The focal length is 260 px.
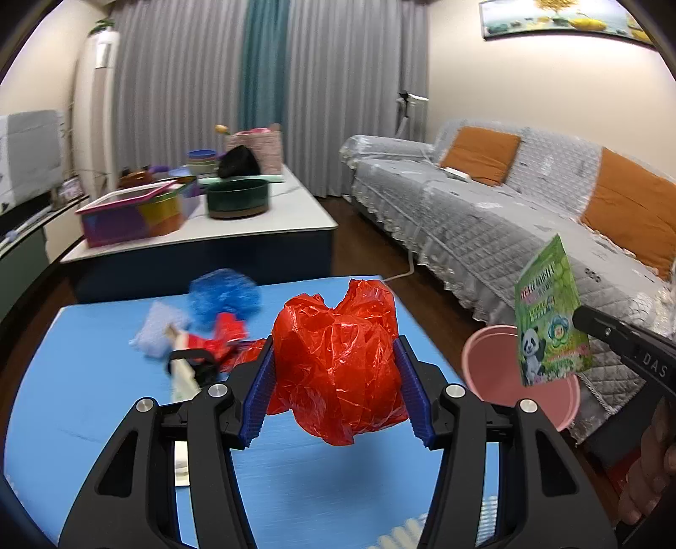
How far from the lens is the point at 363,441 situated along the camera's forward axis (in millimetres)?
219

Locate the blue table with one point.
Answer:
[85, 401]

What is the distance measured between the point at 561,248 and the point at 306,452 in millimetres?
296

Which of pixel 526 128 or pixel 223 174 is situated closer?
pixel 223 174

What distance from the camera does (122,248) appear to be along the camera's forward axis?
345mm

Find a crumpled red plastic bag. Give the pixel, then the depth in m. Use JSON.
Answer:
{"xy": [338, 363], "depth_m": 0.094}

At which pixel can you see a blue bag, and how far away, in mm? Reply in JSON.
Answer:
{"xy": [226, 292], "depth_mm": 343}

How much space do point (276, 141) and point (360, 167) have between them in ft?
2.924

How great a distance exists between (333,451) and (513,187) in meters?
1.508

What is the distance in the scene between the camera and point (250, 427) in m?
0.064

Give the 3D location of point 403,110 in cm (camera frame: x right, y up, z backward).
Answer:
(58.5, 149.0, -196.5)

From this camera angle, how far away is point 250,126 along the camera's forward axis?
1.755m

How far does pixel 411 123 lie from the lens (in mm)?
1981

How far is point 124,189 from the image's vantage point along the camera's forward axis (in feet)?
1.352

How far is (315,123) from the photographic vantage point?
191.5 cm

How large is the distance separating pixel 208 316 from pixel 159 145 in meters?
2.132

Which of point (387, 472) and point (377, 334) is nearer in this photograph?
point (377, 334)

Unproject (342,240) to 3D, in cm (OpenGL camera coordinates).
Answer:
(1.9, 19.4, -145.7)

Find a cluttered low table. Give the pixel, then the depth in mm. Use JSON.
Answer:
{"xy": [254, 220], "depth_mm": 465}

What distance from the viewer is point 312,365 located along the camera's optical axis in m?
0.096

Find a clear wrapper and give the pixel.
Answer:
(159, 330)

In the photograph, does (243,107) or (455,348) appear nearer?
(455,348)
